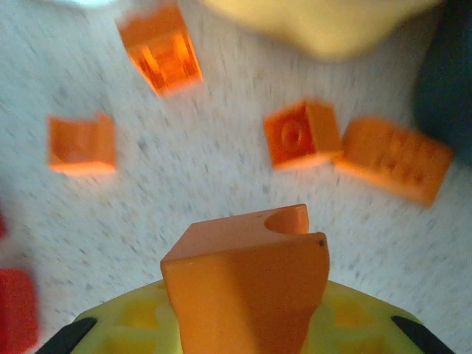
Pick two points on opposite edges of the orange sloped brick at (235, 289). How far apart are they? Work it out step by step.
Real size ≈ 3.6 cm
Endpoints: (170, 301), (327, 273)
Size in pixels = √((327 − 170)² + (301 − 273)²) = 159 px
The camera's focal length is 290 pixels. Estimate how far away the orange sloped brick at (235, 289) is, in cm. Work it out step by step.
Distance = focal length × real size / size in pixels = 290 × 3.6 / 159 = 6.6 cm
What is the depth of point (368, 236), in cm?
17.2
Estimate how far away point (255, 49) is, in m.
0.186
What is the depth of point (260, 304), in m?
0.065
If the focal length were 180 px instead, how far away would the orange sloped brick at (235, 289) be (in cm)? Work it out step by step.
Distance = focal length × real size / size in pixels = 180 × 3.6 / 159 = 4.1 cm
